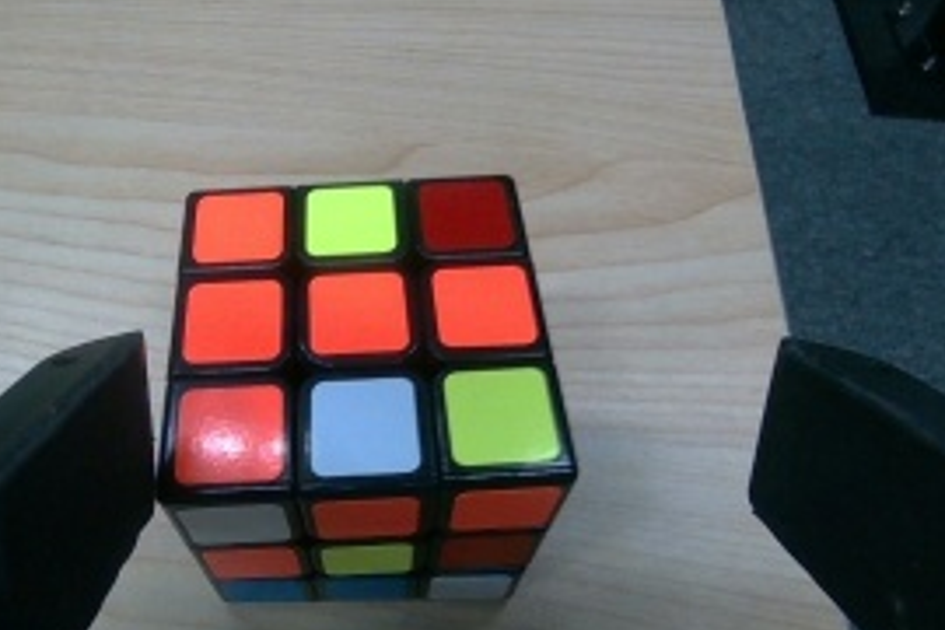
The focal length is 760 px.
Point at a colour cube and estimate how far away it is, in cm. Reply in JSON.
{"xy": [369, 470], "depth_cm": 10.0}
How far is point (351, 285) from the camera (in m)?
0.103
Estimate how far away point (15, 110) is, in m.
0.224
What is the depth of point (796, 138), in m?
1.100
